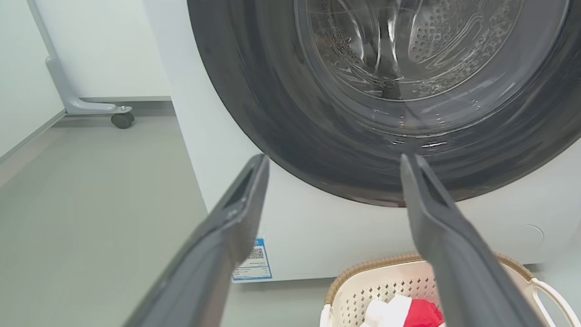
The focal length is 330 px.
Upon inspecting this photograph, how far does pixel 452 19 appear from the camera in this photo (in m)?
0.359

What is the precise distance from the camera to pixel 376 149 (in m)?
0.403

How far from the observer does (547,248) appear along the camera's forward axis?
0.510 meters

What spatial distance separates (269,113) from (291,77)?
5.0 cm

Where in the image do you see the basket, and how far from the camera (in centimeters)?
[373,291], 48.2 centimeters

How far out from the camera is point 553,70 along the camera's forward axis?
347mm

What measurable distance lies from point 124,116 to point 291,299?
101.3cm

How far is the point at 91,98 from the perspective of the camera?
4.331 ft

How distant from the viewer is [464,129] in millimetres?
394

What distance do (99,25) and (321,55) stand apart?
1043mm

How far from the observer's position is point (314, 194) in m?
0.468

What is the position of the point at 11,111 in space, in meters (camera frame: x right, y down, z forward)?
(-0.836, -0.157, 1.050)

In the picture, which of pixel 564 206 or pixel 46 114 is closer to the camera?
pixel 564 206

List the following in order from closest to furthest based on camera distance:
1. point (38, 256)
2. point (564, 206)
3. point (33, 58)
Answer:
point (564, 206) → point (38, 256) → point (33, 58)

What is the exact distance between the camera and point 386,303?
1.603 feet

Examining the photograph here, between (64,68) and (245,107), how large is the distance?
1.163m

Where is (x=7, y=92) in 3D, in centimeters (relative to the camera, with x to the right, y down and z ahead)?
(-82.8, -20.9, 102.4)

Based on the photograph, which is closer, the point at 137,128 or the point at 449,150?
the point at 449,150
